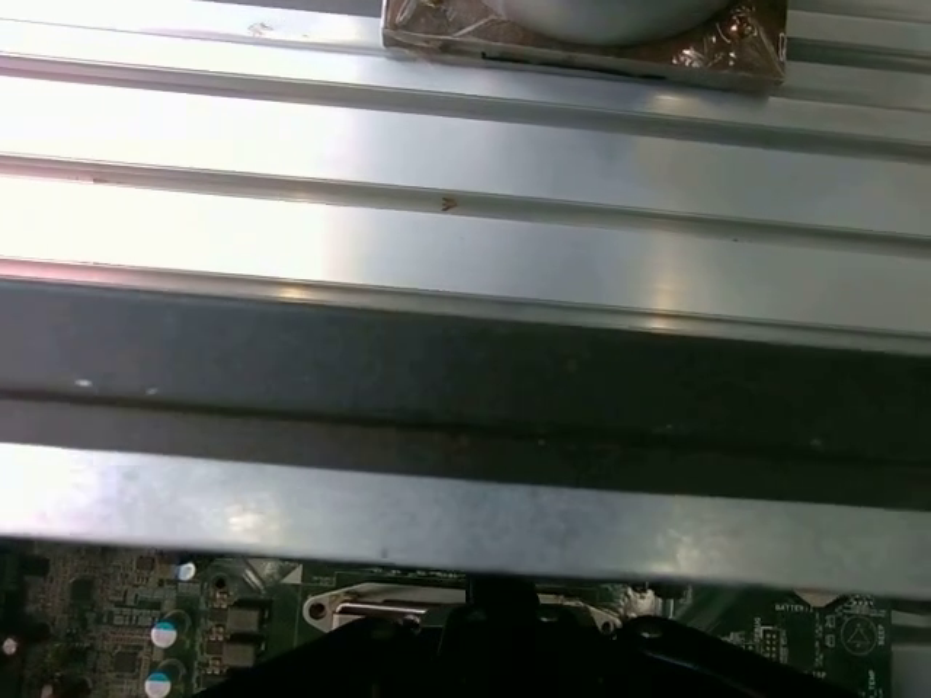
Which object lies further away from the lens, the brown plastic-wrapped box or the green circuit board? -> the brown plastic-wrapped box
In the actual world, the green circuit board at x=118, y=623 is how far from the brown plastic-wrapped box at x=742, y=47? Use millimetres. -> 305mm
